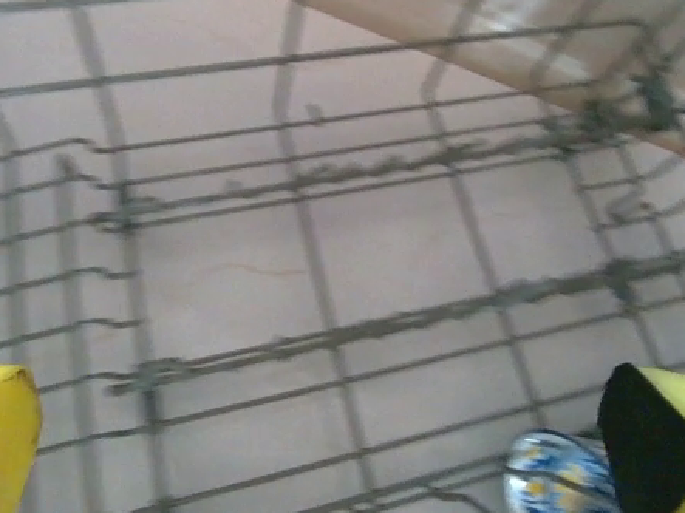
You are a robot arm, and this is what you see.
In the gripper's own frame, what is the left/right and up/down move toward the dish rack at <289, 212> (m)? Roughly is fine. The gripper should go 0.02 m left and 0.13 m down.
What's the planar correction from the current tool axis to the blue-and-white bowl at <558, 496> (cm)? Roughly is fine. Shift 13 cm right and 23 cm down.
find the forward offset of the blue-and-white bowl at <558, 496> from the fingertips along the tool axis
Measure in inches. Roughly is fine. 6 in along the approach axis.
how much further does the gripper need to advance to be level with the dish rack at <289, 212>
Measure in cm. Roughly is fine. Still 29 cm.
